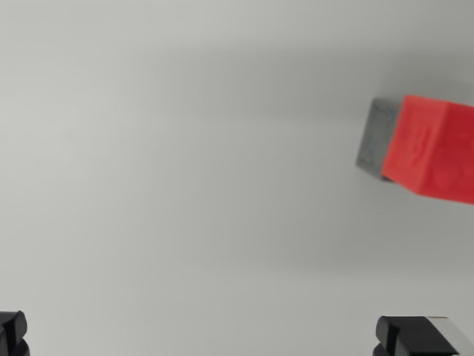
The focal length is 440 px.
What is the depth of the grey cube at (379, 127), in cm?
32.4
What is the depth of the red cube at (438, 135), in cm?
24.5
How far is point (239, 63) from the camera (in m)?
0.338
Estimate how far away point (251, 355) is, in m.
0.413
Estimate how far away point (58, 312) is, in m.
0.398
